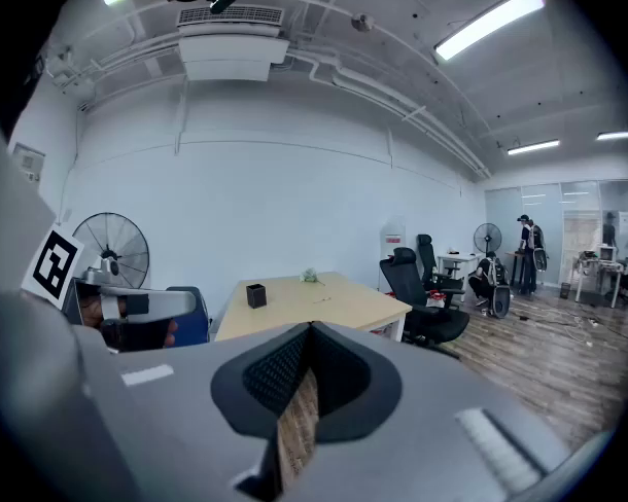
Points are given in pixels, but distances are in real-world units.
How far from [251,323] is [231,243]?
0.933m

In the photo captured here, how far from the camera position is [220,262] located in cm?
133.9

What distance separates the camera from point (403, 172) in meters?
2.061

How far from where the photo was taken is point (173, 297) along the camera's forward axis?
894 millimetres

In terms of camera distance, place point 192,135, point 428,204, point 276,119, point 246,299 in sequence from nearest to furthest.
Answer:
point 246,299 < point 192,135 < point 276,119 < point 428,204

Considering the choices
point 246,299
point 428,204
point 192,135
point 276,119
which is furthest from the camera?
point 428,204

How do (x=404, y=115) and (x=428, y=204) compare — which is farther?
(x=428, y=204)

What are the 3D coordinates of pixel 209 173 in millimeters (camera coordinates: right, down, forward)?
(-1010, -743, 1223)

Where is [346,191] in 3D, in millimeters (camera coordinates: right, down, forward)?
(386, -700, 1740)

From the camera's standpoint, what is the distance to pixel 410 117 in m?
1.524

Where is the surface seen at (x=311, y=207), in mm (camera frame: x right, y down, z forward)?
(-27, -466, 1607)

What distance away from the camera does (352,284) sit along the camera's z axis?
4.254 ft

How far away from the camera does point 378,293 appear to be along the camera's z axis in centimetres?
107.0

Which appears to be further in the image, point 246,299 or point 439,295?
point 439,295

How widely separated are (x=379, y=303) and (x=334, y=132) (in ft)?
6.437

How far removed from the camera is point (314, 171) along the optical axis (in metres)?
1.586

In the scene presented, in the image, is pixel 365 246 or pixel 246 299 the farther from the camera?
pixel 365 246

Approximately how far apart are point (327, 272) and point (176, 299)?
4.739ft

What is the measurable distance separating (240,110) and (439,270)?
394.5 cm

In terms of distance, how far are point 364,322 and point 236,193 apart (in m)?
1.479

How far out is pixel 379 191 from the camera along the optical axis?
6.280 ft

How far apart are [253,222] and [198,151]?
37.40 inches

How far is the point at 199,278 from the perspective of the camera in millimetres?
1275
